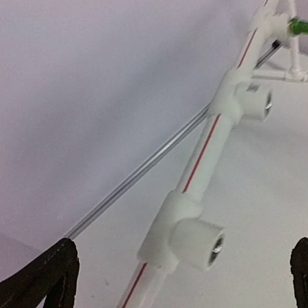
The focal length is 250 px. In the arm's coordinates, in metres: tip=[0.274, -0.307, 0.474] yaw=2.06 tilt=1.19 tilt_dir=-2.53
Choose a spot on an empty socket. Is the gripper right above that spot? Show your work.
Empty socket: pixel (197, 245)
Going straight down, the gripper lands at: (255, 296)
Gap right in the image: about -0.017 m
Gap up in the image: about 0.024 m
Image right, in the arm's axes = (cos(yaw), sin(yaw)) = (cos(2.06), sin(2.06)) = (-0.470, 0.883)
Image up, in the arm's axes = (-sin(yaw), cos(yaw)) = (-0.883, -0.470)
Move = gap right * image right + gap up * image up = -0.017 * (-0.470, 0.883) + 0.024 * (-0.883, -0.470) = (-0.013, -0.026) m
New position = tip + move = (0.274, -0.307) + (-0.013, -0.026) = (0.261, -0.333) m
Distance to move = sqrt((-0.013)^2 + (-0.026)^2) = 0.029 m
Lined up (within 0.02 m)? 0.029 >= 0.02, so no
